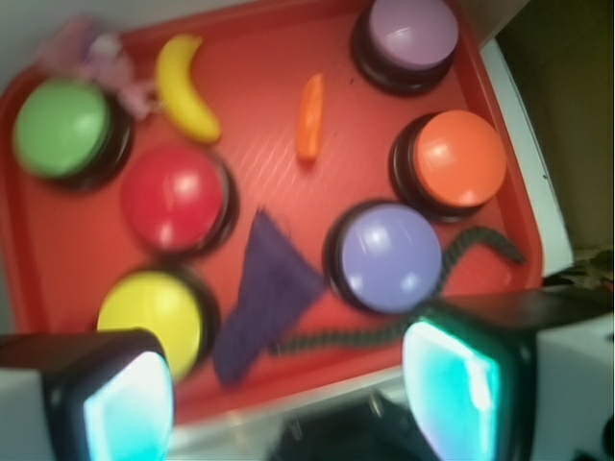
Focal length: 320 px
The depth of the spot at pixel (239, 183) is 24.8 centimetres.
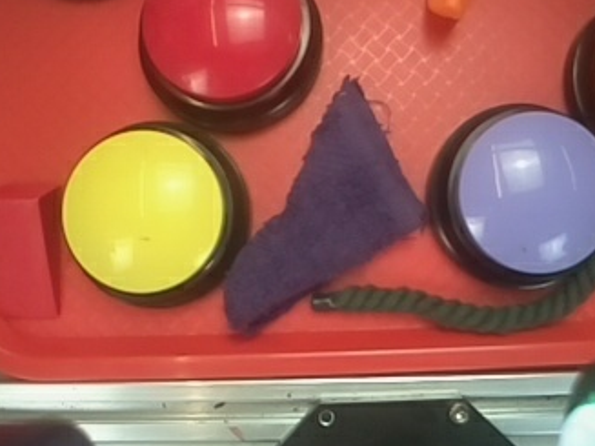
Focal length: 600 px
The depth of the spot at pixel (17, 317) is 29.6 centimetres.
